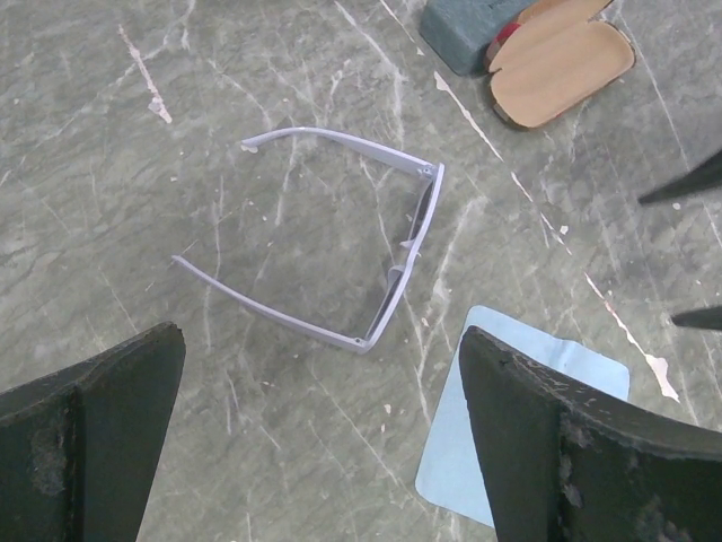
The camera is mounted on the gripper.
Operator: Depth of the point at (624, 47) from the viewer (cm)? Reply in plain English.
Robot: In this image, the depth of the point at (624, 47) is roughly 45.6 cm.
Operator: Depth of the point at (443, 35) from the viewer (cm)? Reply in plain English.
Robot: In this image, the depth of the point at (443, 35) is roughly 42.1 cm.
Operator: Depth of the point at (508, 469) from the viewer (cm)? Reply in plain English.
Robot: In this image, the depth of the point at (508, 469) is roughly 10.7 cm.
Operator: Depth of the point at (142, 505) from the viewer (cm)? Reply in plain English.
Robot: In this image, the depth of the point at (142, 505) is roughly 11.7 cm.
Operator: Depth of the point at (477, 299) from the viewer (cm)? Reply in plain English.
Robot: In this image, the depth of the point at (477, 299) is roughly 36.9 cm.
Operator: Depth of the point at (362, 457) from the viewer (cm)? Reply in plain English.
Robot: In this image, the depth of the point at (362, 457) is roughly 31.8 cm.
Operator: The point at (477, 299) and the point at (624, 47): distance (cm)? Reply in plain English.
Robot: The straight-line distance between the point at (477, 299) and the point at (624, 47) is 28.8 cm.
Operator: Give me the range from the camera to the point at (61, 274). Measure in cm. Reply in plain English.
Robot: As far as I can tell, the point at (61, 274) is 32.3 cm from the camera.
